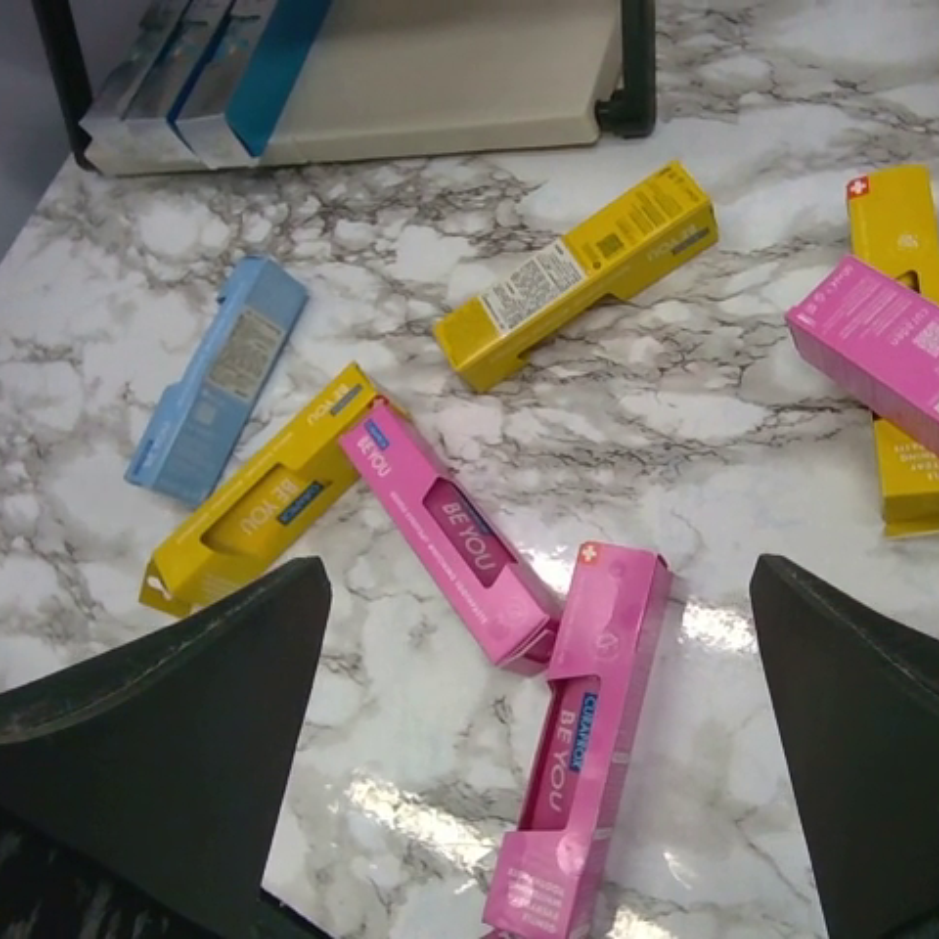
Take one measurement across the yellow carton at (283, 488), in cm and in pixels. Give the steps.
Physical size ~ 17.4 cm
Opposite edges: (161, 611), (378, 394)
Apparent size = sqrt((378 - 161)**2 + (611 - 394)**2) = 307 px
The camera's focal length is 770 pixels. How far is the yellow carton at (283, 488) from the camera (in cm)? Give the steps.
Distance from the camera = focal length * physical size / apparent size = 770 * 17.4 / 307 = 43.6 cm
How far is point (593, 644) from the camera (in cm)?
32.3
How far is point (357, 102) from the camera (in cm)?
53.4
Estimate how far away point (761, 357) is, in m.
0.38
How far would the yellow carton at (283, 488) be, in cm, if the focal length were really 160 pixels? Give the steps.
Distance from the camera = focal length * physical size / apparent size = 160 * 17.4 / 307 = 9.1 cm
